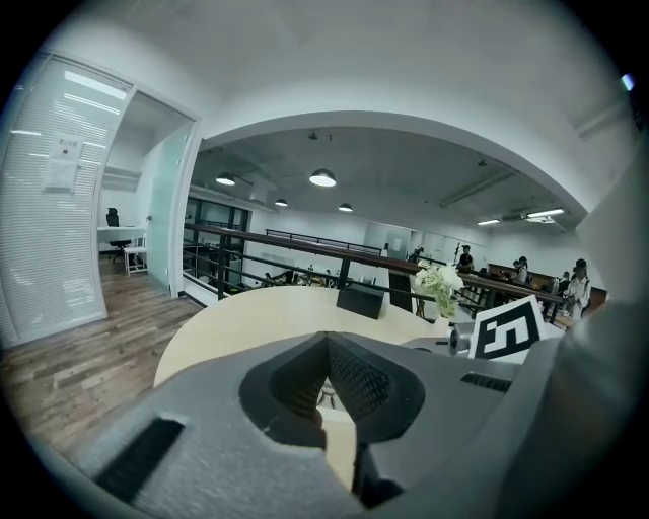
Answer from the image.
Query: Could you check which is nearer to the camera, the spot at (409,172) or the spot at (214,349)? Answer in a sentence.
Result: Depth-wise, of the spot at (409,172) and the spot at (214,349), the nearer is the spot at (214,349).
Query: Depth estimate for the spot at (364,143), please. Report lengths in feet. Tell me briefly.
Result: The spot at (364,143) sits 9.9 feet from the camera.
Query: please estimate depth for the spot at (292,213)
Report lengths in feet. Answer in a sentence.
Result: By my estimate, the spot at (292,213) is 23.0 feet from the camera.
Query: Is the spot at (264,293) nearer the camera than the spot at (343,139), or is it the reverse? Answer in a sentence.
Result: The spot at (264,293) and the spot at (343,139) differ in depth, and the closer of them is the spot at (264,293).
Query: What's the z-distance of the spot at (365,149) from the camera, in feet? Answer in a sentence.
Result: The spot at (365,149) appears at a camera distance of 10.6 feet.
